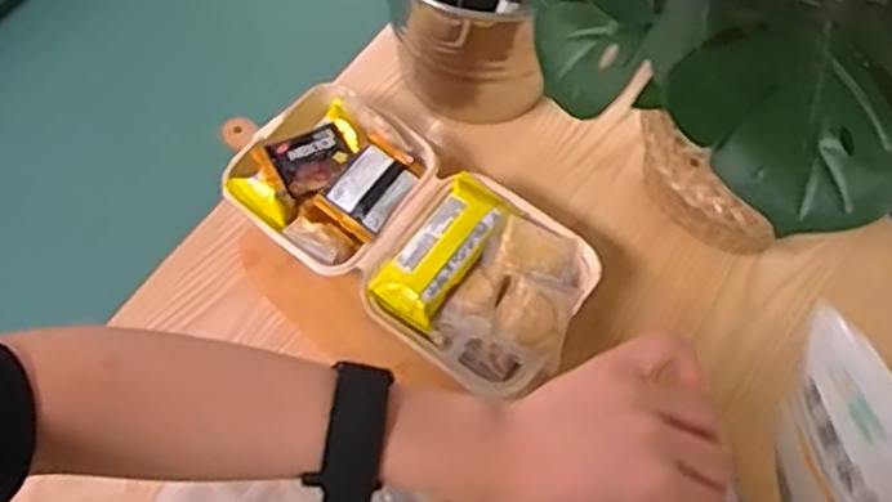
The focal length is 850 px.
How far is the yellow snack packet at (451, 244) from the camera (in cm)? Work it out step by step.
Endpoints: (488, 188), (392, 315)
Real size ≈ 12.2 cm
Size in pixels = √((488 - 392)² + (315 - 188)²) = 159 px
Distance = focal length · real size / size in pixels = 850 · 12.2 / 159 = 65.2 cm
